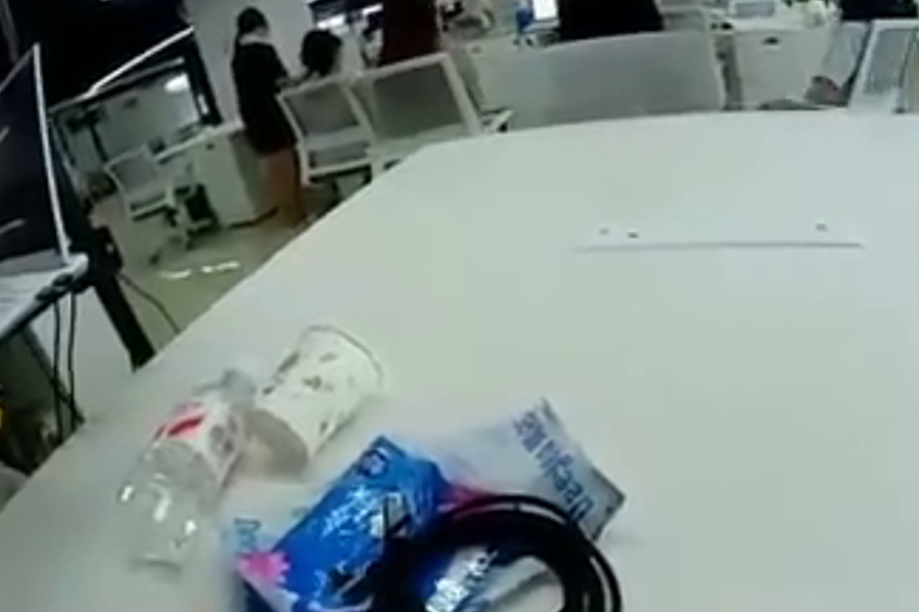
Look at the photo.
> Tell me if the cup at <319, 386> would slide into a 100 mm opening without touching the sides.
yep
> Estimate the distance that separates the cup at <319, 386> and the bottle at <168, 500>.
134 mm
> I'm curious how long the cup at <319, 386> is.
98 mm
